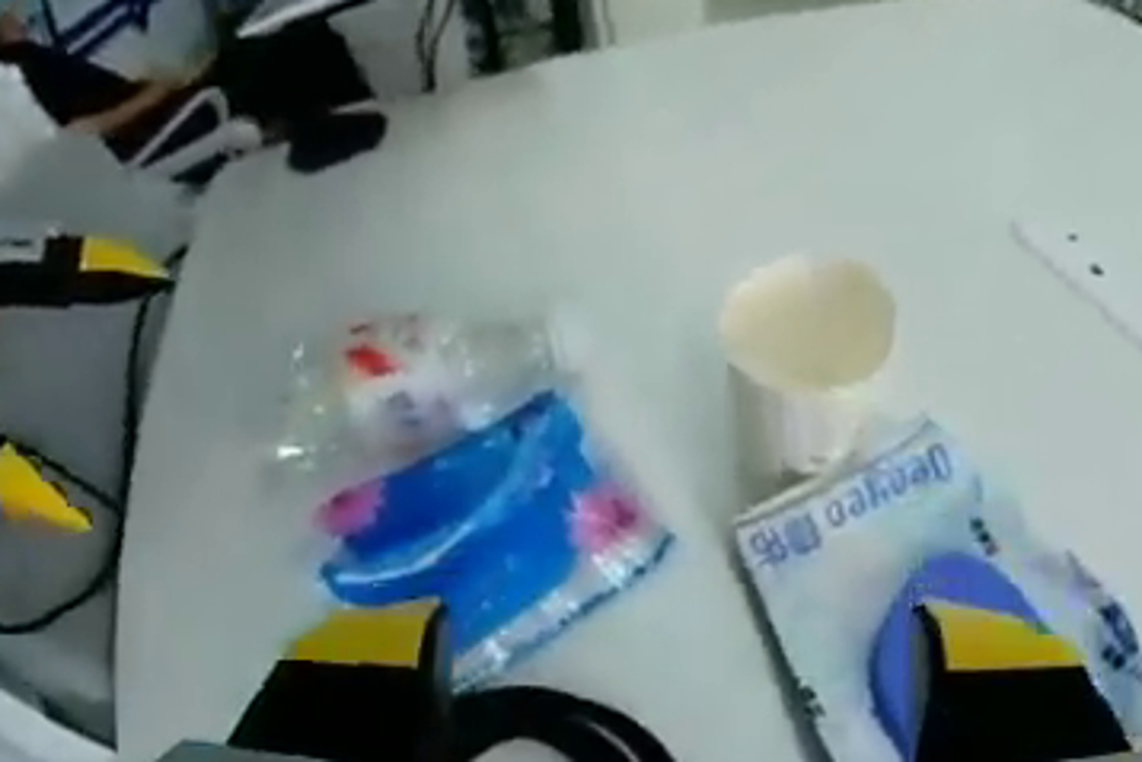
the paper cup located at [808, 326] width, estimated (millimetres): 56
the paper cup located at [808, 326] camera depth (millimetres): 248
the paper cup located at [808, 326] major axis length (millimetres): 84
